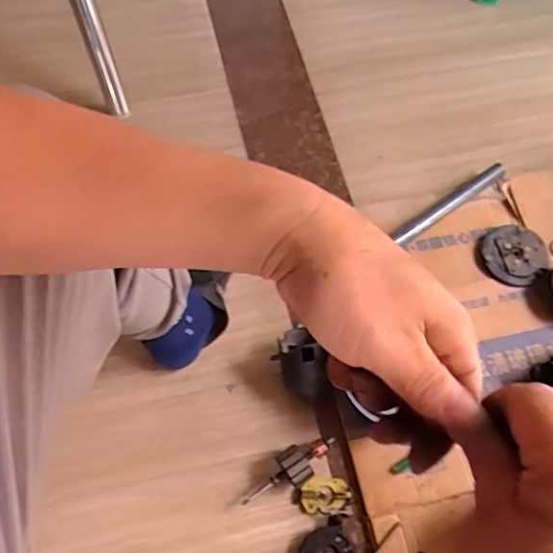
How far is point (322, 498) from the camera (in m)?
0.70
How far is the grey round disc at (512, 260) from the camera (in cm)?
86.2
